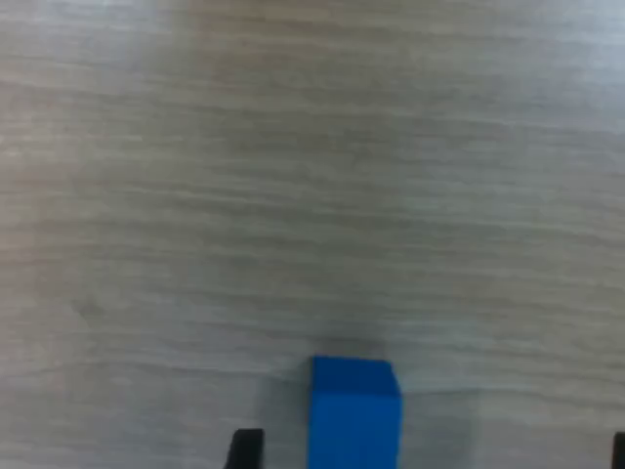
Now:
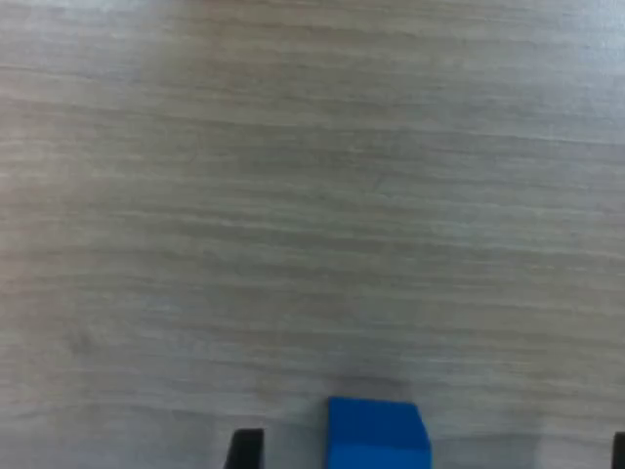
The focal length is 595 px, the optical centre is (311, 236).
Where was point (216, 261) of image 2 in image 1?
[209, 233]
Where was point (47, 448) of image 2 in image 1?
[58, 402]
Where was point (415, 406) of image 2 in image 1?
[389, 364]
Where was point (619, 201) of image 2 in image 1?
[574, 180]
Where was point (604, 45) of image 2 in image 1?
[561, 37]
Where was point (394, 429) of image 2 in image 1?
[368, 383]
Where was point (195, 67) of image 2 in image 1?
[189, 57]
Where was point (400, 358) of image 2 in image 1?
[376, 321]
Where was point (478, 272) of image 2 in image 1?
[445, 243]
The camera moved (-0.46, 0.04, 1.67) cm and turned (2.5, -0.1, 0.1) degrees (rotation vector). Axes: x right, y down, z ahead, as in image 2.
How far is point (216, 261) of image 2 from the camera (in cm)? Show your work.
Same point in image 1: (209, 233)
Lens distortion: small
Corrected for the turn = (209, 233) rotated by (-2.5, 0.1, -0.1) degrees = (210, 259)
Disparity in x = 210 - 216 = -6 px, too small to triangulate
Depth by eye: about 16.3 cm
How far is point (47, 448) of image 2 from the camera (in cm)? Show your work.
Same point in image 1: (58, 402)
Lens distortion: small
Corrected for the turn = (58, 402) rotated by (-2.5, 0.1, -0.1) degrees = (56, 431)
Disparity in y = 431 - 448 = -17 px
Pixels from centre = 431 - 236 = 195 px
Depth = (focal length * move down - pixels from centre * move ahead) / disparity = (595 * 0.04 - 195 * 1.67) / (-17) = (23.8 - 325.65) / (-17) = -301.85 / (-17) = 17.8 cm
